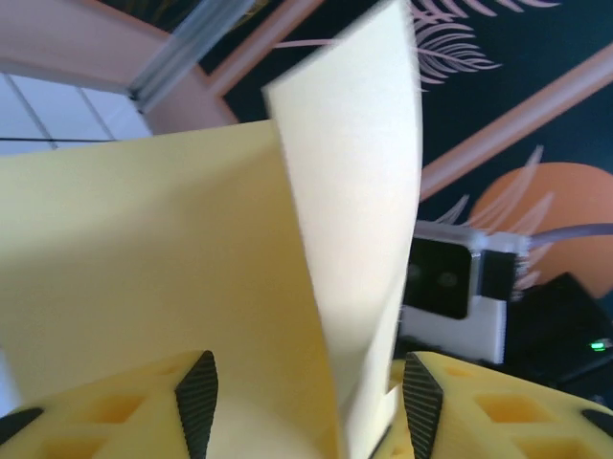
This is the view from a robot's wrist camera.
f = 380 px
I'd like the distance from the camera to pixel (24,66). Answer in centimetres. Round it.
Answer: Roughly 48 centimetres
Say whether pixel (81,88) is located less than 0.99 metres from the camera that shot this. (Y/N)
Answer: Y
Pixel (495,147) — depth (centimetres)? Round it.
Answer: Roughly 56 centimetres
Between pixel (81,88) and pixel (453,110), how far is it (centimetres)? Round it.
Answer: Roughly 55 centimetres
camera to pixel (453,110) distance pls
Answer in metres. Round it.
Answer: Roughly 0.57 metres
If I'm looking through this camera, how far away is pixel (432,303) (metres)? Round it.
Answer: Roughly 0.19 metres
